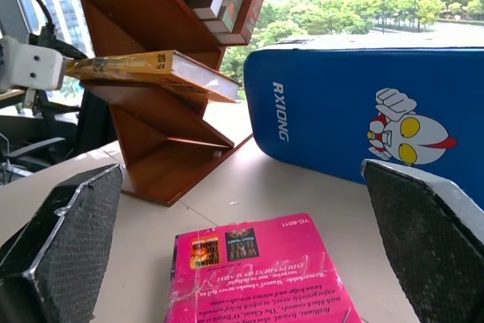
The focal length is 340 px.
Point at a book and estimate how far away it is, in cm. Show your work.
Position in the image: (261, 279)
Edge pixels: (170, 276), (338, 276)
Size in the image = 338 - 170 = 168 px
Actual size ≈ 15.1 cm
Distance from the camera = focal length * actual size / size in the image = 340 * 15.1 / 168 = 30.6 cm
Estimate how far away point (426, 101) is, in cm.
34.1
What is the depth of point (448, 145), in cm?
33.8
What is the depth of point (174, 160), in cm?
59.6
